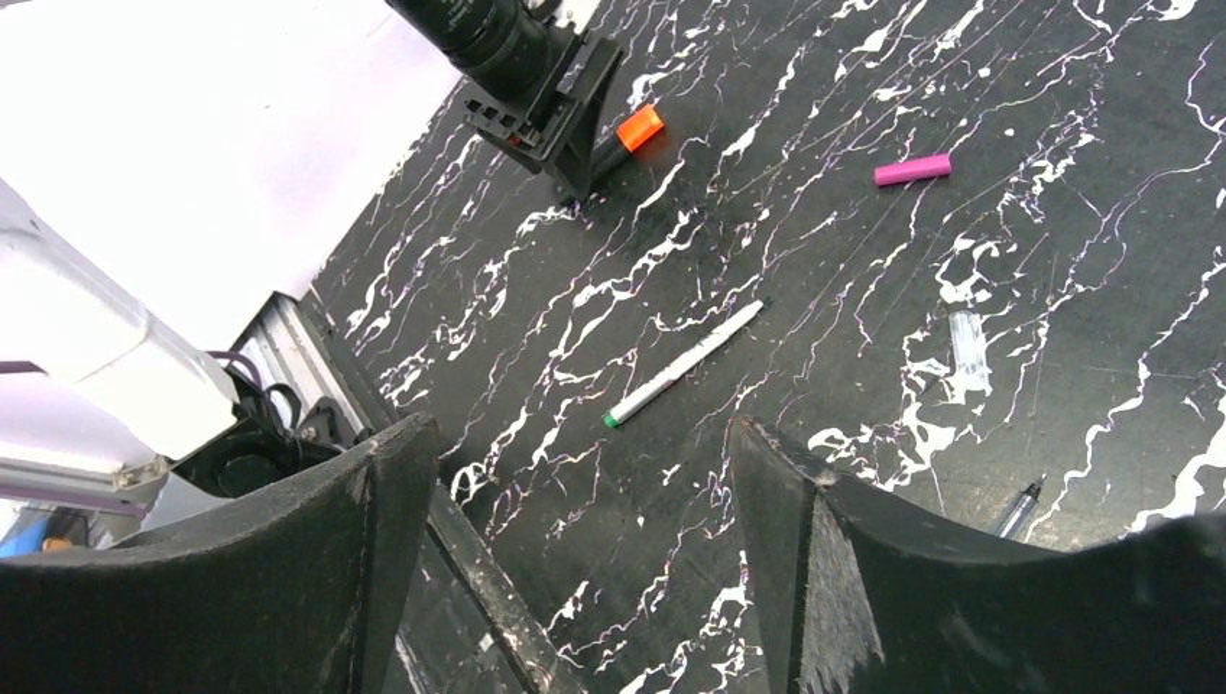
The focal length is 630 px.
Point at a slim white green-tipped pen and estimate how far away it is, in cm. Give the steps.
Pixel: (623, 411)
Opposite edges: (606, 424), (765, 299)
Size in the image = sqrt((765 - 606)^2 + (424 - 299)^2) = 202 px
Actual size ≈ 13.2 cm
Depth = focal length * actual size / size in the image = 630 * 13.2 / 202 = 41.2 cm
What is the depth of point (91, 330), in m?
0.356
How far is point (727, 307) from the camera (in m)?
0.414
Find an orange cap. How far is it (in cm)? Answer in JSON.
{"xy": [641, 126], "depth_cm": 49.7}
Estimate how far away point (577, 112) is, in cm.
43.4
